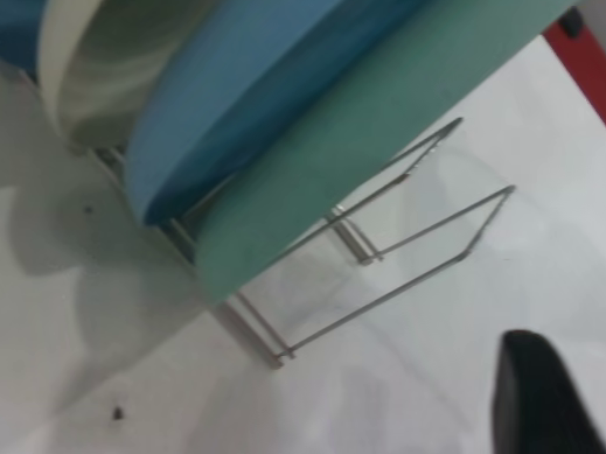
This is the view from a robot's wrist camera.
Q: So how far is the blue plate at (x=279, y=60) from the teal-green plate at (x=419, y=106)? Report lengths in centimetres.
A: 3.7
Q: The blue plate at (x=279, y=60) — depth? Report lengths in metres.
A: 0.178
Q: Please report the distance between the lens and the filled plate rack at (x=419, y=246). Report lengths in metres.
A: 0.427
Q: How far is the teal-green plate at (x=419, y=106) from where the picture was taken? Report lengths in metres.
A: 0.181
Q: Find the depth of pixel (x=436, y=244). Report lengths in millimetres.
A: 439
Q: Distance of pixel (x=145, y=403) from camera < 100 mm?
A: No
